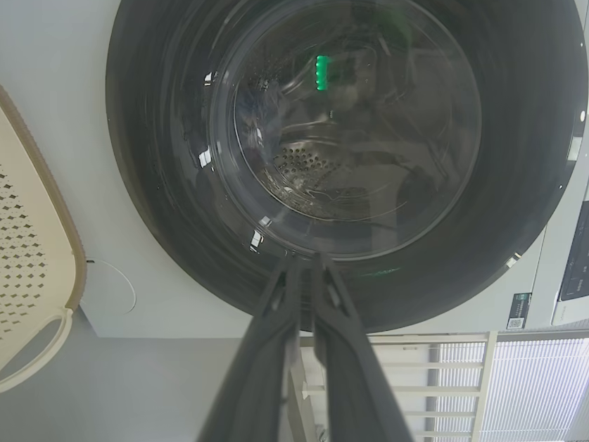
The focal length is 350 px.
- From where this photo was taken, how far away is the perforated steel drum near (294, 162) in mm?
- About 409 mm.
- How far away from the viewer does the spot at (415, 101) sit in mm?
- About 356 mm.
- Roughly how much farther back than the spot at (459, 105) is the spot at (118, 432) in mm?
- About 309 mm.
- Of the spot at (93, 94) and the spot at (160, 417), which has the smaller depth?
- The spot at (93, 94).
